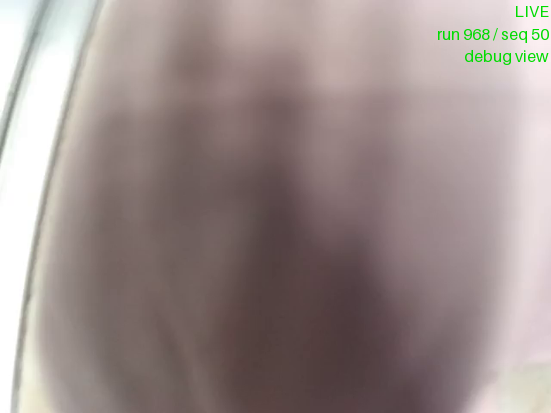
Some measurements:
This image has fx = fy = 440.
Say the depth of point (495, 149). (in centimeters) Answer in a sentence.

Relative to the camera, point (495, 149) sits at a depth of 16.6 centimetres.

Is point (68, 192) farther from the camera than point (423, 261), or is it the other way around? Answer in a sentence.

Checking point (68, 192) against point (423, 261), the farther from the camera turns out to be point (423, 261).

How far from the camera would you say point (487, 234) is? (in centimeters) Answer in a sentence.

Seen from the camera, point (487, 234) lies at a depth of 16.2 centimetres.

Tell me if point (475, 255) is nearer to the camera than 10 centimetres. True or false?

false

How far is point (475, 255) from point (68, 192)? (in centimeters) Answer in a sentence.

The distance separating point (475, 255) and point (68, 192) is roughly 14.7 centimetres.

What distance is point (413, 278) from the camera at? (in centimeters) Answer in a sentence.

The depth of point (413, 278) is 15.3 centimetres.

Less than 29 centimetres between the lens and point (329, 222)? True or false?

true

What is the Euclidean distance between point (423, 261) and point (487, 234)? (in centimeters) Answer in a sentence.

Going straight from point (423, 261) to point (487, 234) covers 3.2 centimetres.

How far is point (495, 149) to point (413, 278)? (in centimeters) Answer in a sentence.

The real-world distance between point (495, 149) and point (413, 278) is approximately 6.5 centimetres.

